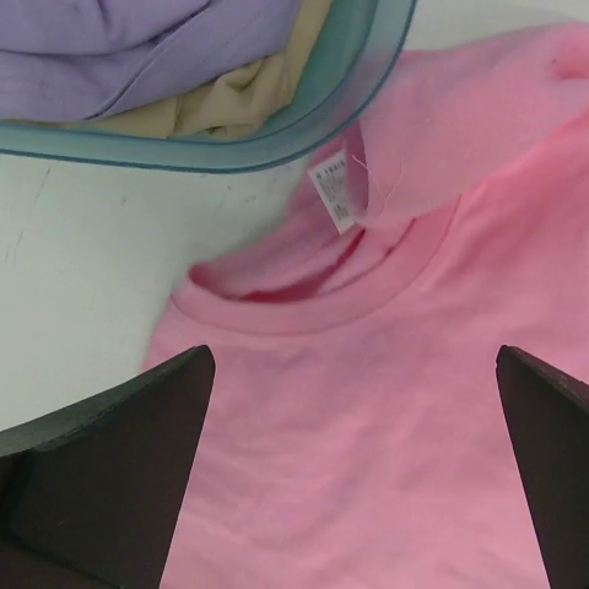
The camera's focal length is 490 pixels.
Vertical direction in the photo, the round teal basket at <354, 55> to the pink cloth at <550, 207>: down.
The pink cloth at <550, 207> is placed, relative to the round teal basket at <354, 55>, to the right in this shot.
